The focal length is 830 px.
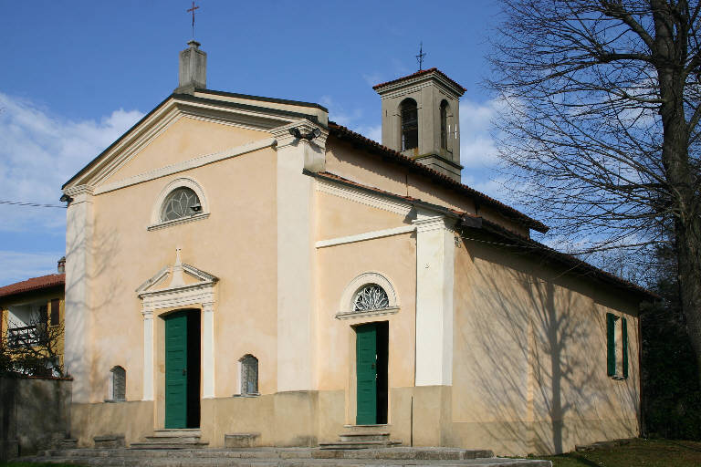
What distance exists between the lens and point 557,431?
17.0m

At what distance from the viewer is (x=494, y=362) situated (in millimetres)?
14898

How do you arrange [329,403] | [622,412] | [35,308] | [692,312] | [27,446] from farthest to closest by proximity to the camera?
[35,308], [622,412], [27,446], [329,403], [692,312]

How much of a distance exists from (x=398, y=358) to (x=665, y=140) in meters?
5.40

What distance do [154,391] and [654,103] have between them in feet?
36.8

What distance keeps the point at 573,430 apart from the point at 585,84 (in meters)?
8.85

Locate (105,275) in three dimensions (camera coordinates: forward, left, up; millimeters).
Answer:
(18906, 5608, -971)

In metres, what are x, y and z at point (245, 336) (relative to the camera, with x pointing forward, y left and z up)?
(15.82, 2.02, -1.97)

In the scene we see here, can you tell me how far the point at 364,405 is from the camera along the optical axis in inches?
562

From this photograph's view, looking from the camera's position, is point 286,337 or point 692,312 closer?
point 692,312

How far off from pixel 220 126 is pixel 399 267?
18.2 ft

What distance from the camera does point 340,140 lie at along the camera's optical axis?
1630 centimetres

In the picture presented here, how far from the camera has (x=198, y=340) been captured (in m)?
18.5

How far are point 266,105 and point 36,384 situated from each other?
779 cm

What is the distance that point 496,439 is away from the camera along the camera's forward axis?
14.7m

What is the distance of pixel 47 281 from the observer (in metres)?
26.6

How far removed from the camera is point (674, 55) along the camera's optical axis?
11.7m

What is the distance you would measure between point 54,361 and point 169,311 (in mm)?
6455

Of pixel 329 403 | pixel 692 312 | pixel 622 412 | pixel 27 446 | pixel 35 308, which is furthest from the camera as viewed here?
pixel 35 308

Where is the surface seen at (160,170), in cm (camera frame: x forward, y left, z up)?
(1820, 419, 140)

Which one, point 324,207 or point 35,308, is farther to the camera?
point 35,308

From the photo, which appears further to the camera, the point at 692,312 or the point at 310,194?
the point at 310,194

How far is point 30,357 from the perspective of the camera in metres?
20.4
